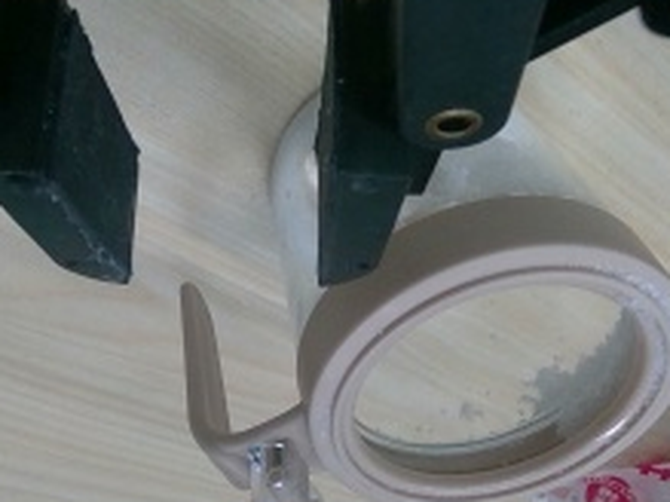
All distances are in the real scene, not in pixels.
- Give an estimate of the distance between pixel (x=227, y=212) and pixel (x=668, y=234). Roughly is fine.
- 16 cm
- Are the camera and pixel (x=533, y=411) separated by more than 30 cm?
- no
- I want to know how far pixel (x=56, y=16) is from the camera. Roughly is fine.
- 8 cm
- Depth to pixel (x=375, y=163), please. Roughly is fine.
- 7 cm
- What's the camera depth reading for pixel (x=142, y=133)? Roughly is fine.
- 19 cm
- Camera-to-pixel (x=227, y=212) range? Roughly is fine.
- 21 cm
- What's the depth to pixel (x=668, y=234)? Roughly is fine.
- 24 cm
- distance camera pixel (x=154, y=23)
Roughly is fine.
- 17 cm
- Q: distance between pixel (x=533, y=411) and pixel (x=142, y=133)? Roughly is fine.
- 13 cm
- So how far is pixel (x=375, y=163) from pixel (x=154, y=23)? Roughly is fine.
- 12 cm
